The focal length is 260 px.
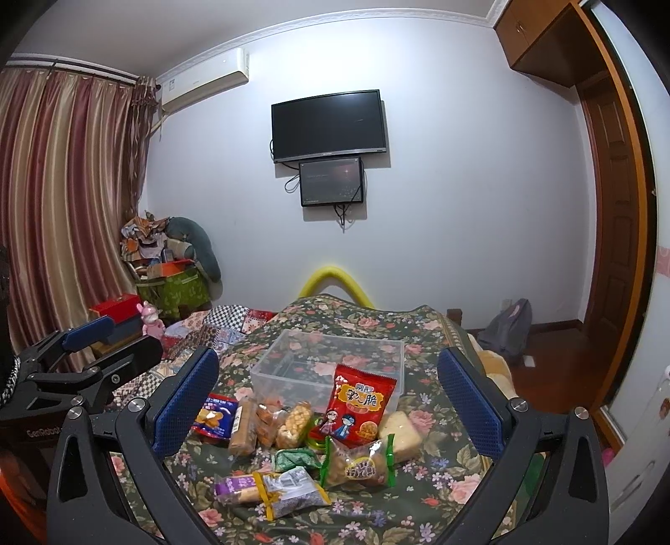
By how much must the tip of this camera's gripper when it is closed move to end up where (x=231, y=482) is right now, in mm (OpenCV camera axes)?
(-120, 217, 101)

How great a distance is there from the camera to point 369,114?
135.4 cm

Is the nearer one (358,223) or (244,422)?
(244,422)

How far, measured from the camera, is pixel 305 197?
156.9 centimetres

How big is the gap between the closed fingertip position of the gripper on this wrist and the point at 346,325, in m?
0.687

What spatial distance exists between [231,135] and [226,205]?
1.786ft

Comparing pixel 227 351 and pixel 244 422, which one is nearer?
pixel 244 422

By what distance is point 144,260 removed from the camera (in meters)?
1.592

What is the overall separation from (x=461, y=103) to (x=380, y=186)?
0.848m

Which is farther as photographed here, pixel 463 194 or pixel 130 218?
pixel 130 218

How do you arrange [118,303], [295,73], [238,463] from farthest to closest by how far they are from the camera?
[295,73] > [118,303] > [238,463]

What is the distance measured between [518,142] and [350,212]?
1.321 m

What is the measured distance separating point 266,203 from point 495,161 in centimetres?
159.0

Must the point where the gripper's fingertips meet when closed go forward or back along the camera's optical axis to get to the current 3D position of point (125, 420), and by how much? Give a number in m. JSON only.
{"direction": "back", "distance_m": 0.077}

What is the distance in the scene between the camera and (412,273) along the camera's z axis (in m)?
1.631

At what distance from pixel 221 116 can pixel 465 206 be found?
1.884 meters

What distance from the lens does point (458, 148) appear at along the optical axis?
1.349m

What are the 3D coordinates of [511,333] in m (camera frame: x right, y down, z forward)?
(1.079, 0.324, 1.215)

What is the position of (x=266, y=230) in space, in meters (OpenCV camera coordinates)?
(-0.422, -0.336, 1.758)

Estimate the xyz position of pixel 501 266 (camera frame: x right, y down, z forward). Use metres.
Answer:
(1.192, -0.080, 1.481)

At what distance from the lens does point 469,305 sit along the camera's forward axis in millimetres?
1603

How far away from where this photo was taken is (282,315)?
859 mm

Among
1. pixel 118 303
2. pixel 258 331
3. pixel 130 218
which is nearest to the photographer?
pixel 258 331

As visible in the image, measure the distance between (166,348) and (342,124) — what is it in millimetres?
1566

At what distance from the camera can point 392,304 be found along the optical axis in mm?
1715

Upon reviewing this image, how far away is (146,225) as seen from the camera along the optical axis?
1.750m

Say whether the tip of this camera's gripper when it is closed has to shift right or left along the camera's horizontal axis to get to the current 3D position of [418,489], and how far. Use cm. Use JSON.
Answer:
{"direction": "right", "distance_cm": 11.7}
